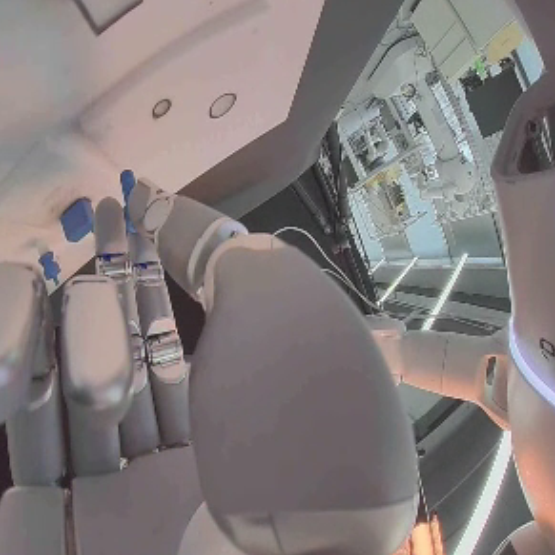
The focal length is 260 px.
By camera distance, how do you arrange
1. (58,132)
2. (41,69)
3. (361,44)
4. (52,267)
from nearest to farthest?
(41,69) < (58,132) < (52,267) < (361,44)

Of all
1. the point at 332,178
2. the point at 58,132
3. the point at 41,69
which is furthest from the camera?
the point at 332,178

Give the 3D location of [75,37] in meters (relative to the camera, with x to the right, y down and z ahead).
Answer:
(-0.069, -0.076, 0.060)

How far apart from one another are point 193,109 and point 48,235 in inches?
5.23

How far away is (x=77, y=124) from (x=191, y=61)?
6.6 cm

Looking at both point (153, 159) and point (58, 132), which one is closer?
point (58, 132)

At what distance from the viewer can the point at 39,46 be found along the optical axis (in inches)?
2.01

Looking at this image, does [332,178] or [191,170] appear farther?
[332,178]

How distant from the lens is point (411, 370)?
450mm

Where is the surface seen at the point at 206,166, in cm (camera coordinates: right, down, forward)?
(-7.0, -9.4, 25.4)

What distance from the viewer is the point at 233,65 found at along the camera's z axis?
5.60 inches

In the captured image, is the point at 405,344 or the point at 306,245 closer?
the point at 405,344

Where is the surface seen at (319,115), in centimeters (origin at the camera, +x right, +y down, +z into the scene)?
(6.7, -18.2, 34.8)

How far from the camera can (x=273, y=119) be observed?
25.9 cm

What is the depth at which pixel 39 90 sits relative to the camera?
63 mm

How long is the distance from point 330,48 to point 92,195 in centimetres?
22.3

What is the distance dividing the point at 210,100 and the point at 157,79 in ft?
0.171

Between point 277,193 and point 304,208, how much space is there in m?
0.083

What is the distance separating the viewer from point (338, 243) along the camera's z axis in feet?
2.367

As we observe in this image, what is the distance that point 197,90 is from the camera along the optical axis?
0.138 metres

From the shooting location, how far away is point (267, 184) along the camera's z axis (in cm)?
51.6

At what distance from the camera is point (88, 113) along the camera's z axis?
94 millimetres

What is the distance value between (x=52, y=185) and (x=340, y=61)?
27.4cm
